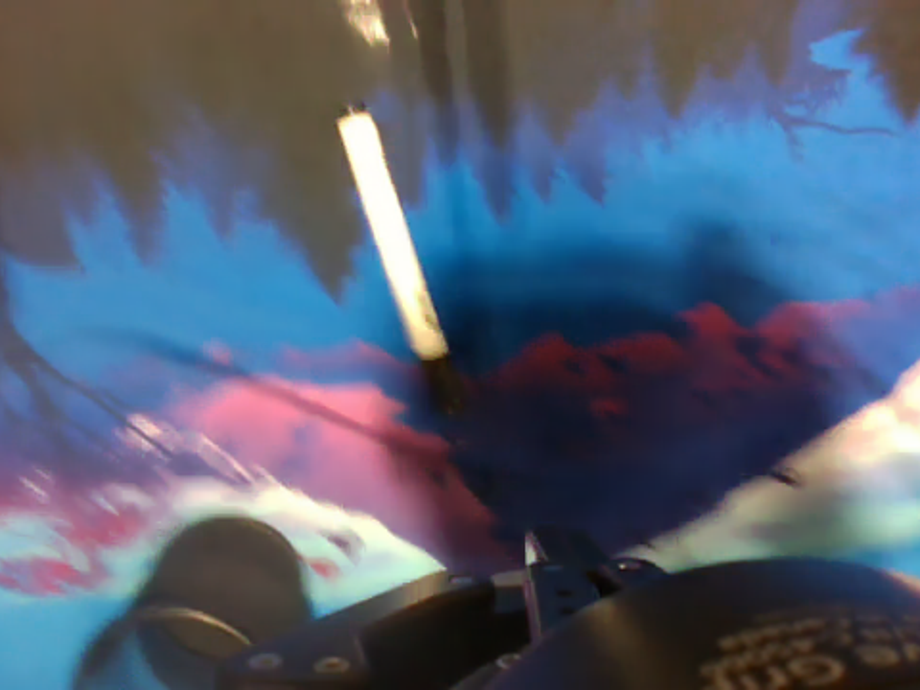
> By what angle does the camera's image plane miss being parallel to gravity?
75°
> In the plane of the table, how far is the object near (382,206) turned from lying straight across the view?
73°
